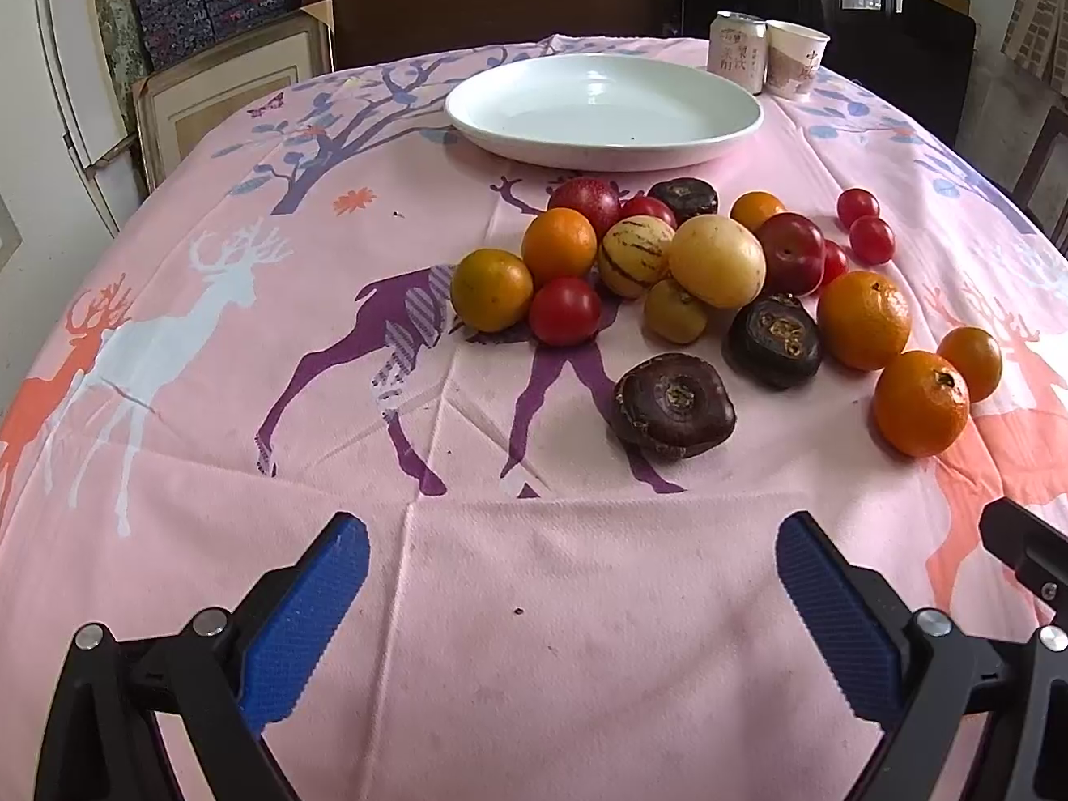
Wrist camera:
If objects were handed over in order from the top of the image to the bottom, which of the dark fruit at [674, 411] or the paper cup would be handed over first?
=> The paper cup.
If this photo were flipped left-to-right, would the tomato at [567, 304] appear to the right or left of the paper cup?
=> Right.
If only the right half of the picture were kept, would the paper cup be cropped out?
=> No.
